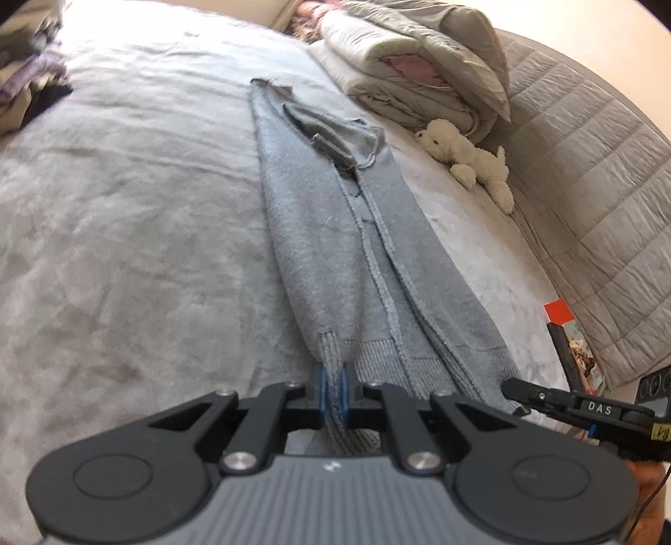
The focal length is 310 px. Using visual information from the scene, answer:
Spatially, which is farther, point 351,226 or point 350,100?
point 350,100

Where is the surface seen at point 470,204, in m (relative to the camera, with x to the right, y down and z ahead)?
(0.312, -0.205, 0.632)

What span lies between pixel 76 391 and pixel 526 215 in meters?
0.983

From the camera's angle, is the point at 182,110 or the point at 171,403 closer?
the point at 171,403

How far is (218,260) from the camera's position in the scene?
20.8 cm

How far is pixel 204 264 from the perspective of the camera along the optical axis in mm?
201

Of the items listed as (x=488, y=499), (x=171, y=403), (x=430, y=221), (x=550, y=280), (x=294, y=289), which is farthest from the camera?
(x=550, y=280)

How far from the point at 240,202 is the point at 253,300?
102mm

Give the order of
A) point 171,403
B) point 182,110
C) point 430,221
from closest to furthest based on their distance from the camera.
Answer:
point 171,403, point 182,110, point 430,221

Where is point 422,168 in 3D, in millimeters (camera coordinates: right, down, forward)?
(194, -270, 605)

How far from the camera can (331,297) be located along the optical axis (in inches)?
8.45

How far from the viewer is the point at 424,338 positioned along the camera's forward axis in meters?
0.243

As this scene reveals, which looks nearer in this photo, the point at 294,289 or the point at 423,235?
the point at 294,289

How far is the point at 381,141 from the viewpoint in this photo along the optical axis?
1.707 ft

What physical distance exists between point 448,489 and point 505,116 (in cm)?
108.5

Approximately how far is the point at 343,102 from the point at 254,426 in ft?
2.495

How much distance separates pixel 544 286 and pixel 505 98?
60.2 centimetres

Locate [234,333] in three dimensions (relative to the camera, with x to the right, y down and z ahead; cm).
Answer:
(-5.8, 2.2, 18.3)

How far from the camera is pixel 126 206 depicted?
0.615ft

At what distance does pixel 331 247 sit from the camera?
0.234 metres

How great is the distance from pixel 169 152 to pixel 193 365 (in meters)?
0.209

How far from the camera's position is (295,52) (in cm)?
87.0

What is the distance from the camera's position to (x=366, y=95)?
707mm
